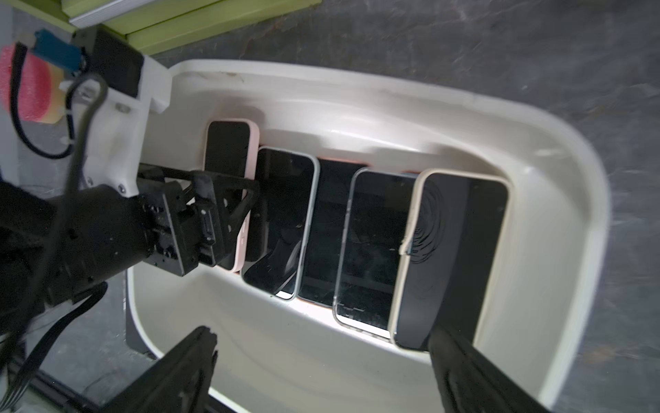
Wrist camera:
From where the picture was taken, pixel (510, 375) is about 16.6 cm away.
Comparing pixel (309, 361) and pixel (95, 229), the smaller distance from the camera belongs to pixel (95, 229).
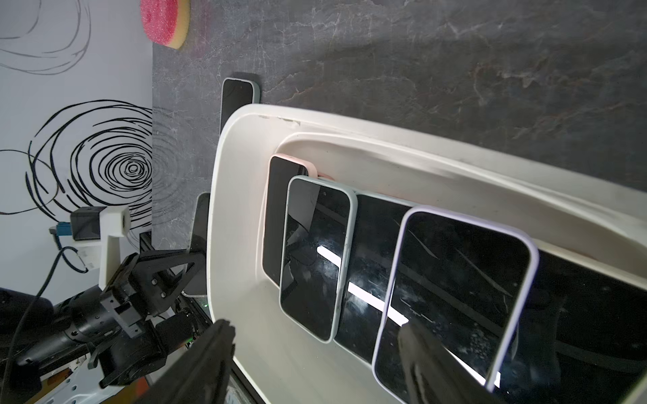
From where the picture was taken, pixel (582, 98) is about 14.0 cm away.
Comparing pixel (538, 277) and pixel (309, 45), the smaller distance from the camera belongs to pixel (538, 277).
